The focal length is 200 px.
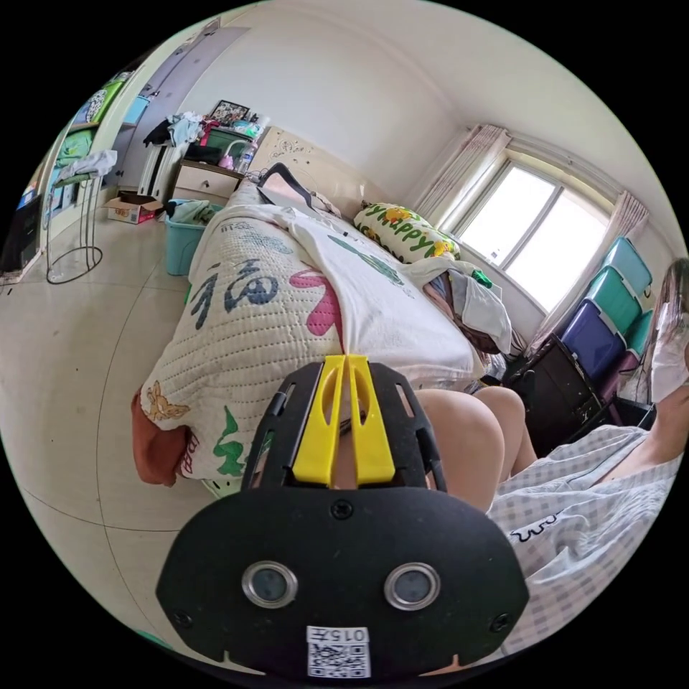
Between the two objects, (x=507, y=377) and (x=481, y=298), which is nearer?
(x=481, y=298)

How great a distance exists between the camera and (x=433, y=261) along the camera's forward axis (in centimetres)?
81.1

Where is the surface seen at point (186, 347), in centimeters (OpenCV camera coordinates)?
(-14.1, -0.4, 14.3)

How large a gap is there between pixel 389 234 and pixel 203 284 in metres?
1.85

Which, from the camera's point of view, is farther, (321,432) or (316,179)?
(316,179)

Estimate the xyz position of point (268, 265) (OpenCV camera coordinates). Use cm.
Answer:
(-9.2, -9.9, 21.0)

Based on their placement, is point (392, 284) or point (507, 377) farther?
point (507, 377)

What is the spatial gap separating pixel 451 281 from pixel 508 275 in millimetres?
1369

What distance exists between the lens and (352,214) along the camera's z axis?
2098 mm

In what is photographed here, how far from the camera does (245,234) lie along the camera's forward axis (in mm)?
276

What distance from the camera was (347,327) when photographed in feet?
0.63

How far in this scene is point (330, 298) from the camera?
209 mm

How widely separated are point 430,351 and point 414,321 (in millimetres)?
65

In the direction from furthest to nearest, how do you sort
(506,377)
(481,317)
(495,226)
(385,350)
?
(495,226)
(506,377)
(481,317)
(385,350)

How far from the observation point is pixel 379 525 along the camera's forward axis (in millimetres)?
41

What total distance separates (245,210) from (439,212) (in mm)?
2292

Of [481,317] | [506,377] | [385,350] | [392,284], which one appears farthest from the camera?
[506,377]

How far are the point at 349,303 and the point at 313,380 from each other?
140 mm

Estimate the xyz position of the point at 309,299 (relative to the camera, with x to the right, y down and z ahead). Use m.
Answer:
(-0.037, -0.050, 0.190)

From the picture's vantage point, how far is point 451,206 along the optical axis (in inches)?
68.15

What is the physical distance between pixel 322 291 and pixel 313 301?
0.03 m

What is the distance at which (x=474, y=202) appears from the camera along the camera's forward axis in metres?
1.75

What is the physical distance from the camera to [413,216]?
5.275 ft
